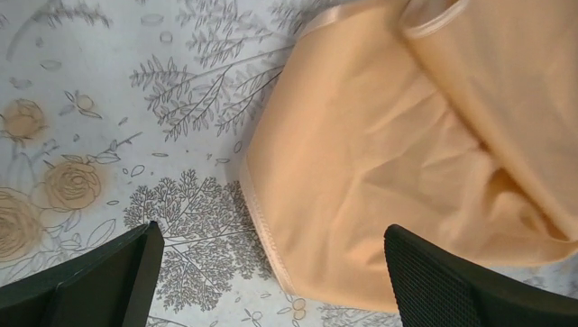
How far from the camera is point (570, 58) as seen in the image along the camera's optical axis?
349 mm

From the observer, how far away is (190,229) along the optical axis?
9.06 inches

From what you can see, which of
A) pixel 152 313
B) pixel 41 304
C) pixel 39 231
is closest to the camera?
pixel 41 304

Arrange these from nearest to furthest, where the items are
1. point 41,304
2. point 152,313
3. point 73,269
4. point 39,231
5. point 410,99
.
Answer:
point 41,304 < point 73,269 < point 39,231 < point 152,313 < point 410,99

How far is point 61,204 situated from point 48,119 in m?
0.04

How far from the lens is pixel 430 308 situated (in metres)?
0.10

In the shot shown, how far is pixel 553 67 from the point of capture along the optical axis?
34.2 centimetres

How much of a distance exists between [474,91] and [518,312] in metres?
0.23

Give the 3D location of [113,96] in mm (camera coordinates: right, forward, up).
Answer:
(-93, 203, 35)

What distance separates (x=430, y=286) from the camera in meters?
0.10

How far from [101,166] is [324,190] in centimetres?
14.0

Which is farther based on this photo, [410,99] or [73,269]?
[410,99]

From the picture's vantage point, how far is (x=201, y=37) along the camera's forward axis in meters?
0.22

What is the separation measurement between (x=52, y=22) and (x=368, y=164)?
0.676ft

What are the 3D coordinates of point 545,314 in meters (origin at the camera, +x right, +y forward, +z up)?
(0.040, 0.061, -0.024)

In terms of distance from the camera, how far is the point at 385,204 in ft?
0.95

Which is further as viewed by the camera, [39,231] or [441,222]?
[441,222]

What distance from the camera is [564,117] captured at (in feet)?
1.11

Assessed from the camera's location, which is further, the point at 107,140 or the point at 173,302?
the point at 173,302

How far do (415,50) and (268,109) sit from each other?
11.0cm

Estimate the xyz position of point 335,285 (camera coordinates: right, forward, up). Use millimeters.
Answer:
(34, 279, -88)

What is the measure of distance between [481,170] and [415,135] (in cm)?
7.1

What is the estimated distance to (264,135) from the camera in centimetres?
23.9
